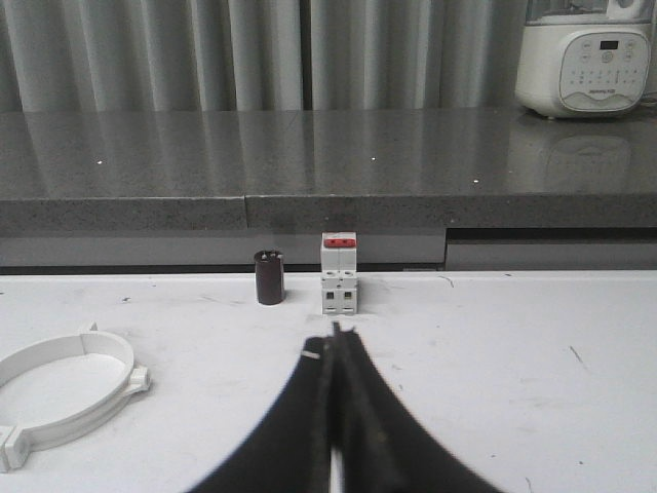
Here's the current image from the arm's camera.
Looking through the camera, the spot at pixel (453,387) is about 405 mm away.
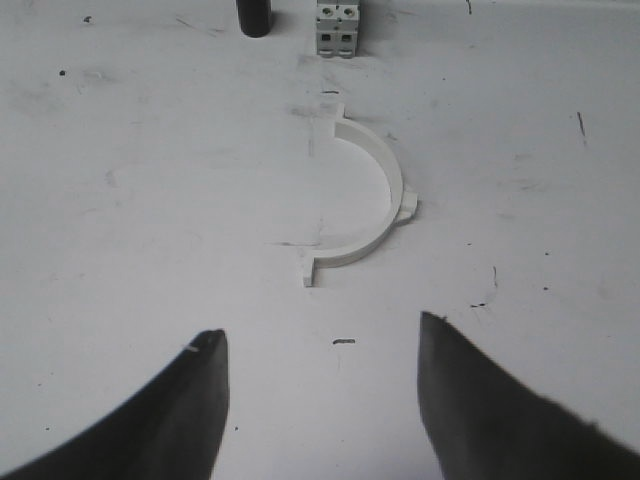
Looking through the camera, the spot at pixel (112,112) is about 414 mm away.
